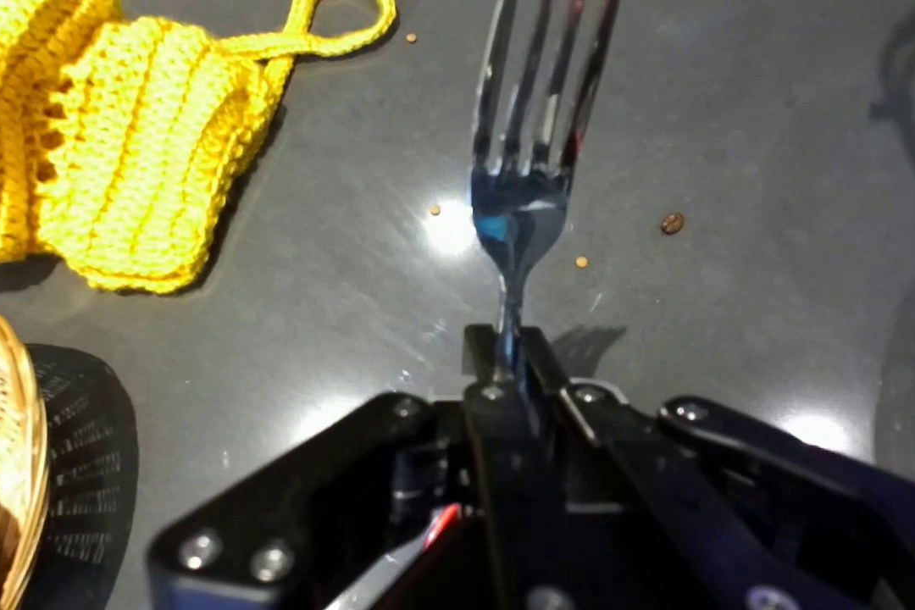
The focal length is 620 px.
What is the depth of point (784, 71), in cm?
33.6
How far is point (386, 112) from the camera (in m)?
0.350
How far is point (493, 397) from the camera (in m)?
0.125
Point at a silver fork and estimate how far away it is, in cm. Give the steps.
Location: (518, 193)
Endpoints: (471, 168), (569, 193)
Apparent size = √((569 − 471)² + (193 − 168)²) = 101 px
Physical size ≈ 2.5 cm
Distance = focal length × physical size / apparent size = 620 × 2.5 / 101 = 15.3 cm
